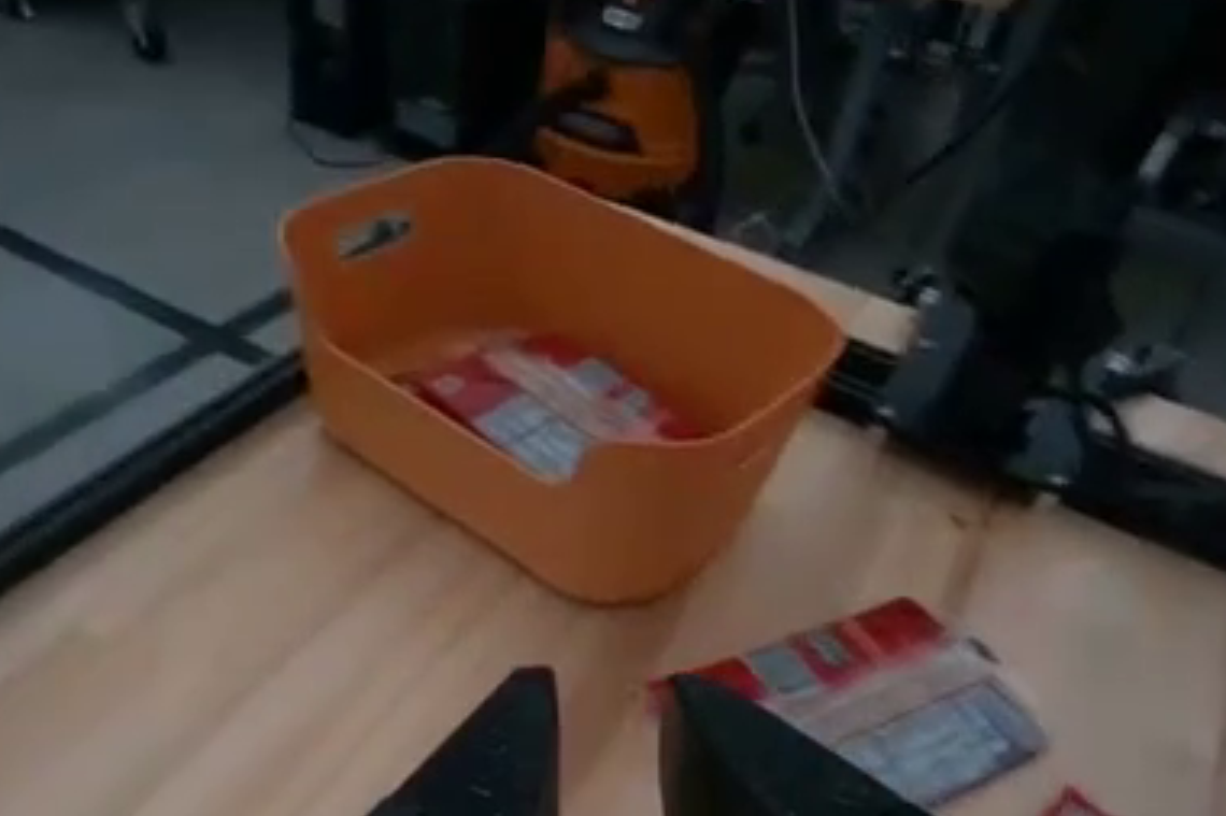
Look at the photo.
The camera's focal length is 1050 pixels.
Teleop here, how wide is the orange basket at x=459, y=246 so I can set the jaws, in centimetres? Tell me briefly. The width of the orange basket at x=459, y=246 is 28.2 centimetres.
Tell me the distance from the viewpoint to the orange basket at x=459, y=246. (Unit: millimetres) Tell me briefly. The estimated depth of the orange basket at x=459, y=246 from the camera is 662 millimetres.
